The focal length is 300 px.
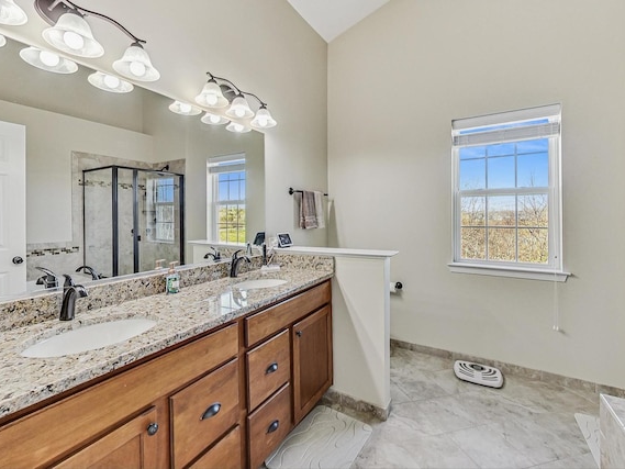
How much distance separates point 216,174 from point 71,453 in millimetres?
1577

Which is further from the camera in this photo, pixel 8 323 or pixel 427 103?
pixel 427 103

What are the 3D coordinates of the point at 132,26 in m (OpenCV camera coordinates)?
(-0.90, -1.04, 1.58)

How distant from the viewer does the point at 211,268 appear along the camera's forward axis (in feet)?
6.37

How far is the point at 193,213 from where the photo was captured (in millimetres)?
1896

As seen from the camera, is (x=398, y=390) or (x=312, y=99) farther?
(x=312, y=99)

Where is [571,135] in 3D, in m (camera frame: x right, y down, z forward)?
(1.88, -0.72, 2.10)

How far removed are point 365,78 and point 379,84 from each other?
0.57 feet

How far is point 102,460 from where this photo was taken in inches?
34.2

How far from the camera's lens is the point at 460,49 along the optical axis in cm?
251

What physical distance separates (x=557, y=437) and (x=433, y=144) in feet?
7.28

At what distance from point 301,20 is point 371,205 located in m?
1.83

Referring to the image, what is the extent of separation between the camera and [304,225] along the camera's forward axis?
9.10 ft

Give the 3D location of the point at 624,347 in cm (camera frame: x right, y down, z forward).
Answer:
(217, 79, 200)

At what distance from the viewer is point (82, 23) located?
50.9 inches

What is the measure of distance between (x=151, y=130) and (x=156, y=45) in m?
0.47

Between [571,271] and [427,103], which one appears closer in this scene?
[571,271]

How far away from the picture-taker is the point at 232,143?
217 cm

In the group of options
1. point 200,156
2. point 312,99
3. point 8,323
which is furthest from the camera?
point 312,99

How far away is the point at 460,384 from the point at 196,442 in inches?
77.2

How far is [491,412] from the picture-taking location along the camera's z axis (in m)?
1.94

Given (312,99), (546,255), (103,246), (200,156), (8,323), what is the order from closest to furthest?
(8,323) → (103,246) → (200,156) → (546,255) → (312,99)

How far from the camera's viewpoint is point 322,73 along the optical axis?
3.12 metres
